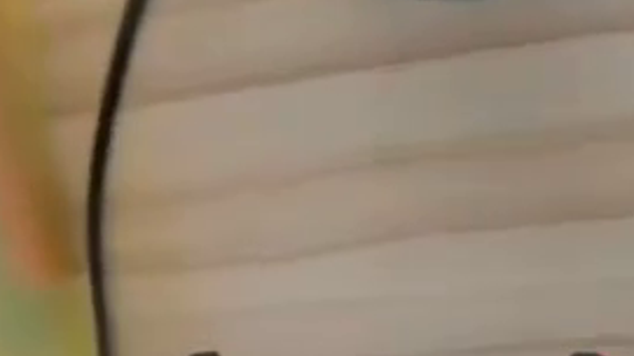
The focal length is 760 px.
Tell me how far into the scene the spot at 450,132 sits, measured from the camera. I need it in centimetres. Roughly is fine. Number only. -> 23
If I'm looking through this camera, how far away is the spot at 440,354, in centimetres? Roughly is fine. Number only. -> 23
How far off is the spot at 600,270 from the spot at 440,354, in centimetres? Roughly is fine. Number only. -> 5
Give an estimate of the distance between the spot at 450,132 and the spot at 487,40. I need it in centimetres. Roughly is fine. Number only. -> 3
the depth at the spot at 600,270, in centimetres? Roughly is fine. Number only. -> 22
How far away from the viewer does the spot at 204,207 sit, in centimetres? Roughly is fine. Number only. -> 25
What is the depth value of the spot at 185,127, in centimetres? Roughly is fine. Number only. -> 25
